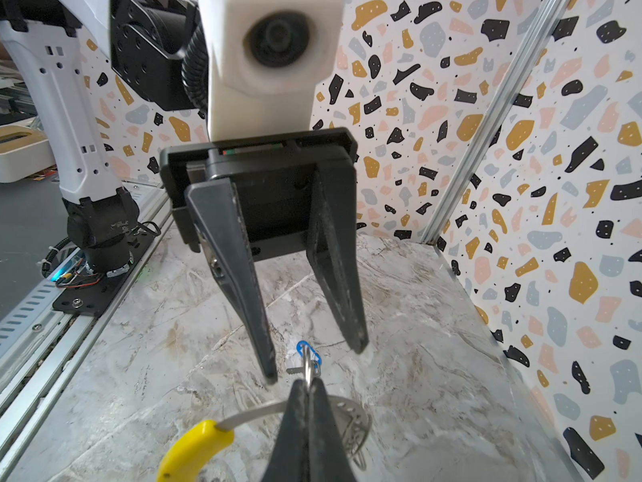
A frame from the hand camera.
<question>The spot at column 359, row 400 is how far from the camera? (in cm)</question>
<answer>41.3</answer>
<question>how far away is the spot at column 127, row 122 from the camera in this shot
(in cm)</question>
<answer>64.5</answer>
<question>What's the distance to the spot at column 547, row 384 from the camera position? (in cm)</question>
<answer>50.5</answer>
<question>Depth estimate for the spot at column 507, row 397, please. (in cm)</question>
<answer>48.7</answer>
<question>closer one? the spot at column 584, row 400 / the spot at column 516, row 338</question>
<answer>spot at column 584, row 400</answer>
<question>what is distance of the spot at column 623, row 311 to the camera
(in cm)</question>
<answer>42.0</answer>
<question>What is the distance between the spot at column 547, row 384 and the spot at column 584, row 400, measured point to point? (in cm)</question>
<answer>5.7</answer>
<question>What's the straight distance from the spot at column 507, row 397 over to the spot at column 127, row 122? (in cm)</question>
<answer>97.7</answer>
